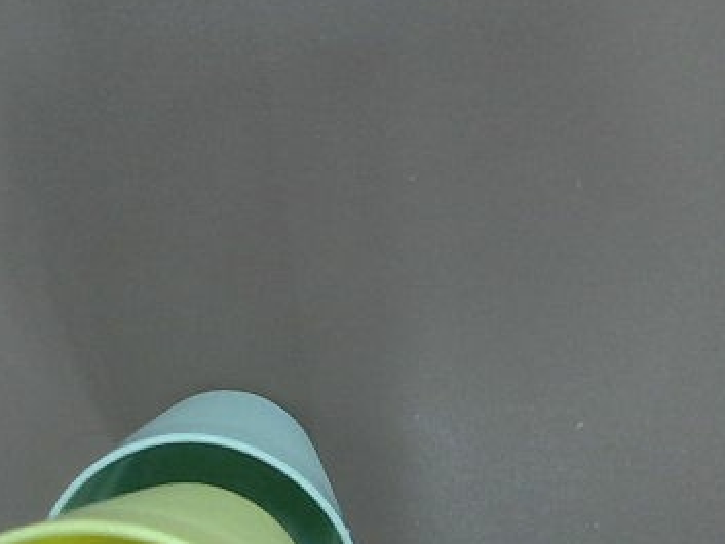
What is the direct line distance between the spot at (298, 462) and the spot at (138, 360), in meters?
0.086 m

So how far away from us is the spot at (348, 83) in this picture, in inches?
11.2 in

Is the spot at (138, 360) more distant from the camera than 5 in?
Yep

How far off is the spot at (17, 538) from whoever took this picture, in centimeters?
16.0 cm

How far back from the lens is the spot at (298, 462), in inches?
9.0 in

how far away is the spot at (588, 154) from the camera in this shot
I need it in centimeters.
29.2 cm

